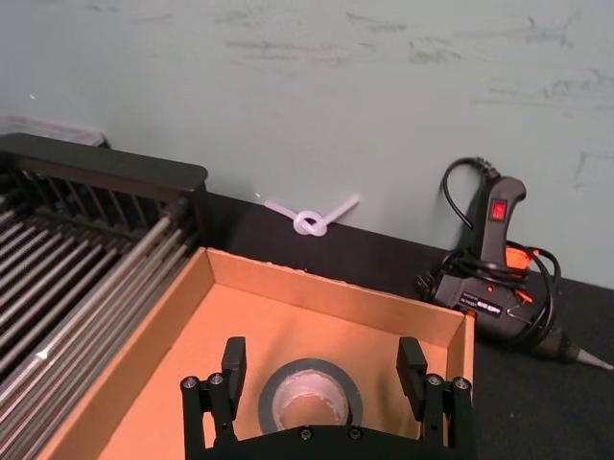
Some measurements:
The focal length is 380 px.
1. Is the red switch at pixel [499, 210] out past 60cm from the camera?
No.
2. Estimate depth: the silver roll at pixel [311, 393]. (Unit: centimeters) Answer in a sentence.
In this image, the depth of the silver roll at pixel [311, 393] is roughly 24.3cm.
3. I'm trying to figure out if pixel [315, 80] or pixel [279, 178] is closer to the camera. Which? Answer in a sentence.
Between pixel [315, 80] and pixel [279, 178], the one that comes first in depth is pixel [315, 80].
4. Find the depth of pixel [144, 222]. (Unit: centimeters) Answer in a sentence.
Looking through the camera, pixel [144, 222] is about 32.0cm away.
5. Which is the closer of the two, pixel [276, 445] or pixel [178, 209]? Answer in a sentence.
When pixel [276, 445] and pixel [178, 209] are compared by distance to the camera, the closer is pixel [276, 445].
